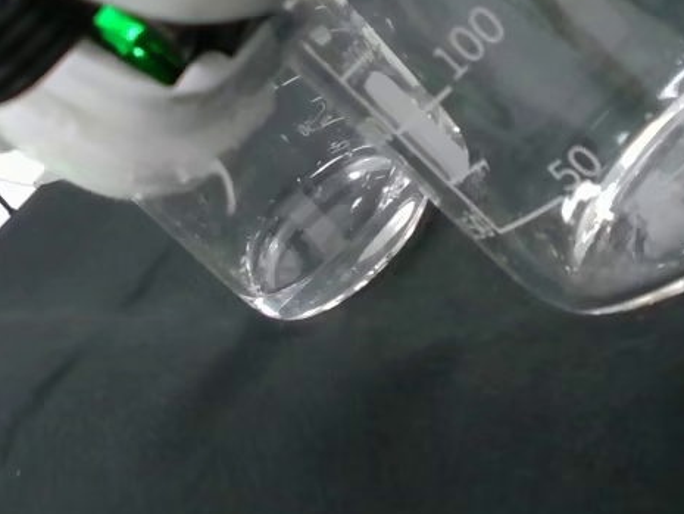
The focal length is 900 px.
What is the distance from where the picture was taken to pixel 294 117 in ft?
0.77

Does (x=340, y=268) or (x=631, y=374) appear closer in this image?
(x=631, y=374)

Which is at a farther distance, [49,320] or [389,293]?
[49,320]

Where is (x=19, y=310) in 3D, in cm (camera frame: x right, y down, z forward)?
(-13.9, 2.3, 39.6)

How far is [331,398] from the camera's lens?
0.20 metres

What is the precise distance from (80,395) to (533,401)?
17.8 cm

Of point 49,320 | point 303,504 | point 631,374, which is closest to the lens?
point 631,374

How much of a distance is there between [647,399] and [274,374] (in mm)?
105

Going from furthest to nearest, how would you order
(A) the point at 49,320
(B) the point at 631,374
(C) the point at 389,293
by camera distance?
(A) the point at 49,320 → (C) the point at 389,293 → (B) the point at 631,374

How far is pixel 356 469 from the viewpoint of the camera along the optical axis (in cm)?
18.1

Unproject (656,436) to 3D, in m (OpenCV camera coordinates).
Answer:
(0.050, 0.028, 0.140)

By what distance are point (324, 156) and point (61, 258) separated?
0.694 ft

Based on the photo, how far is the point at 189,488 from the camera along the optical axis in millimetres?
216

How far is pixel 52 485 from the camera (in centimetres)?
26.3

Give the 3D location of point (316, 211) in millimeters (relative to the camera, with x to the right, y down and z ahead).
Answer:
(-6, -12, 234)

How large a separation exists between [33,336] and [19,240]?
13.0cm

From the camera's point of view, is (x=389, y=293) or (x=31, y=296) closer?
(x=389, y=293)

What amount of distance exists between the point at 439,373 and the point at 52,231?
1.028 feet

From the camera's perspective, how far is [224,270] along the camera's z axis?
9.28 inches

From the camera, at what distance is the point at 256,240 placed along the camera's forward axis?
23.3 centimetres

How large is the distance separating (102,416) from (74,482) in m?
0.02

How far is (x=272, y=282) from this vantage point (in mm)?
235

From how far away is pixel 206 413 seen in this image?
23.4cm
